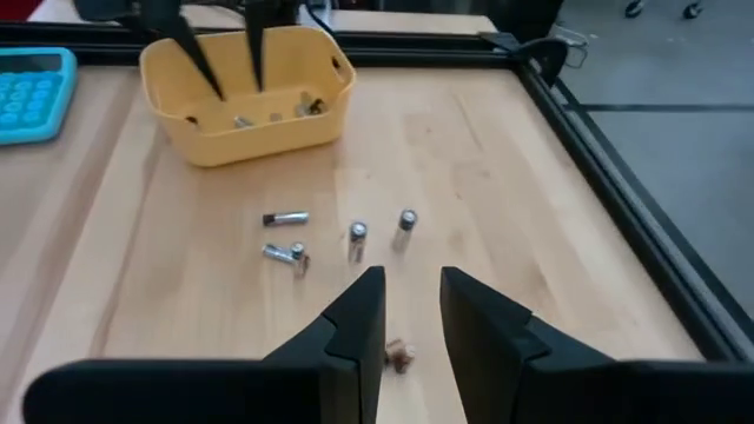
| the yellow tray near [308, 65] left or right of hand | Left |
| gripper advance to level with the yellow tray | 409 millimetres |
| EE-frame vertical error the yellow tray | 64 millimetres up |
